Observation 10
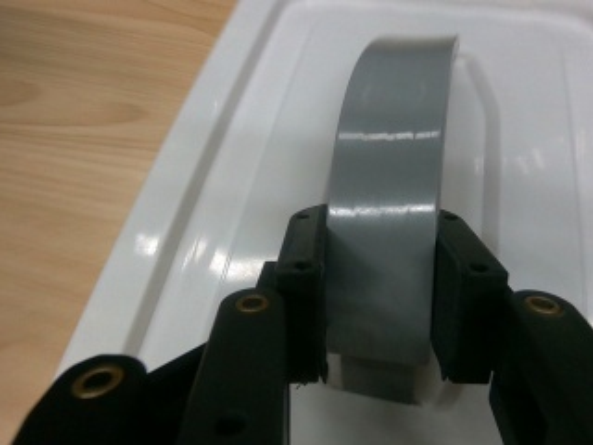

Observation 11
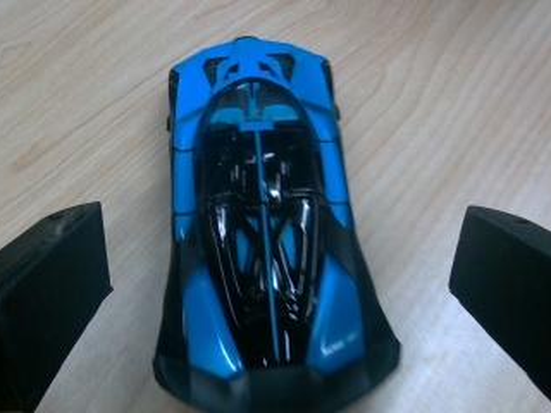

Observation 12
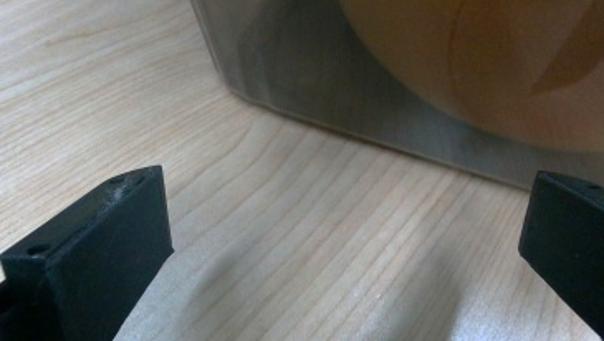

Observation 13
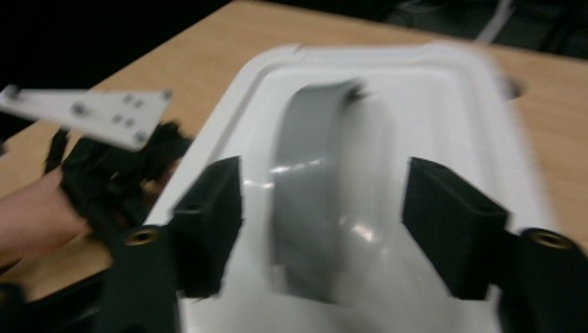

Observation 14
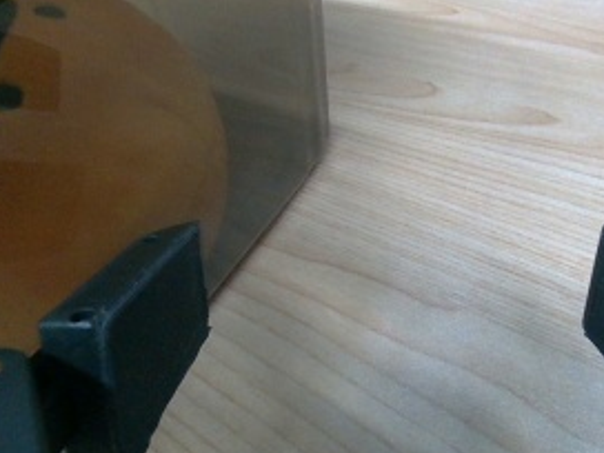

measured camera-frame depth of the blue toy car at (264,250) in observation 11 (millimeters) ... 109
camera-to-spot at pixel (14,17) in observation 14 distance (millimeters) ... 89
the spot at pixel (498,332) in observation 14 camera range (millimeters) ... 133
